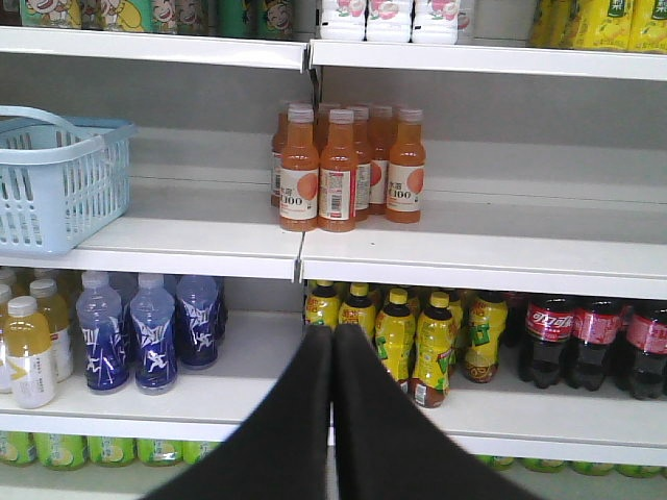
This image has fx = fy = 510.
(1) Give me the range from the camera to the spot at (x=257, y=99).
Solution: Approx. 1013mm.
(2) The spot at (x=336, y=88): more than 630mm from the lens or not? True or false?
Solution: True.
(3) Please tell me the depth of the spot at (x=230, y=326) as seen from the camera.
Solution: Approx. 1121mm.
(4) What depth does the camera see the spot at (x=100, y=452) at?
Solution: Approx. 1063mm.
(5) Please tell me the depth of the spot at (x=591, y=307) as seen from the camera.
Solution: Approx. 915mm.
(6) Please give distance of the spot at (x=100, y=452) from the spot at (x=591, y=307).
Solution: Approx. 990mm.
(7) Tell me the distance from the viewpoint to the spot at (x=623, y=240).
Solution: Approx. 883mm.
(8) Estimate the true distance between the spot at (x=262, y=98) and the spot at (x=336, y=88).
Solution: Approx. 146mm.
